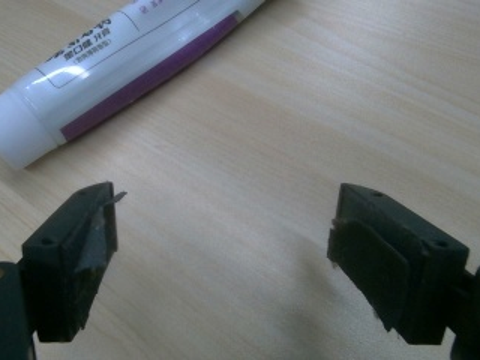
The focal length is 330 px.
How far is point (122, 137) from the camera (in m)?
0.15
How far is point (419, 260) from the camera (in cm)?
6.4
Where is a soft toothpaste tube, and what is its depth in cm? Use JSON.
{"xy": [117, 71], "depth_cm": 13.6}
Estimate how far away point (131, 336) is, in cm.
11.2
